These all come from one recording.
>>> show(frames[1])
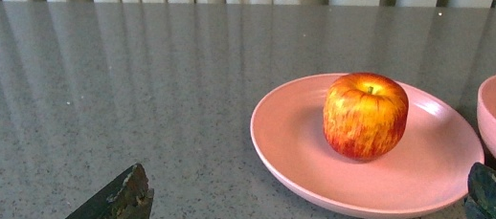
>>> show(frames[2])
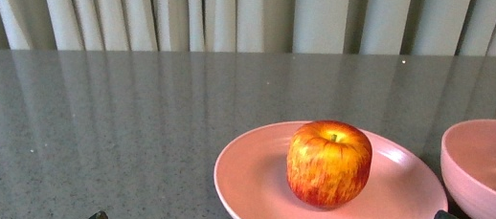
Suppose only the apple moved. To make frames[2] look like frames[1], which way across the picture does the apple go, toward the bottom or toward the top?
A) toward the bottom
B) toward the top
B
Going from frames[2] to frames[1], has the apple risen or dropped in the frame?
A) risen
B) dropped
A
